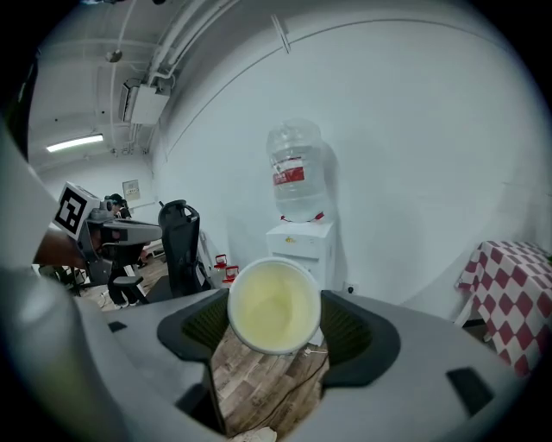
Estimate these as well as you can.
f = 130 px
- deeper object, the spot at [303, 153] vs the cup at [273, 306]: The spot at [303, 153].
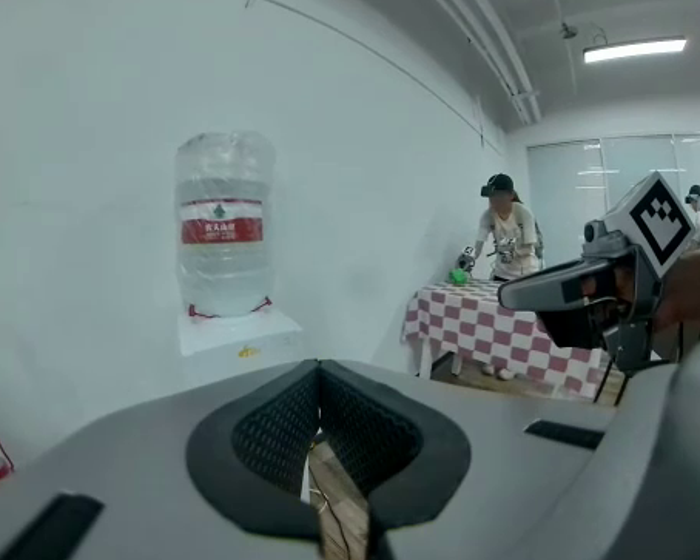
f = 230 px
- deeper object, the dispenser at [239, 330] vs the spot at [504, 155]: The spot at [504, 155].
